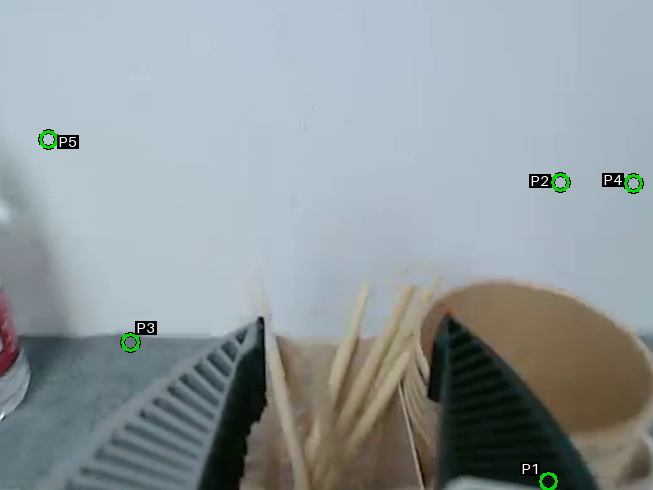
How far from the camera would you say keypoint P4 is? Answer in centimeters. About 40.7 cm
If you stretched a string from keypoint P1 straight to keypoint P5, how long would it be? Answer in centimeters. About 36.2 cm
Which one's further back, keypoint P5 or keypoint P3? Keypoint P3
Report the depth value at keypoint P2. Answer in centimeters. About 40.4 cm
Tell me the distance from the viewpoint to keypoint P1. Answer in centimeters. About 8.1 cm
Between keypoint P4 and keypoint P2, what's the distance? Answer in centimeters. About 5.1 cm
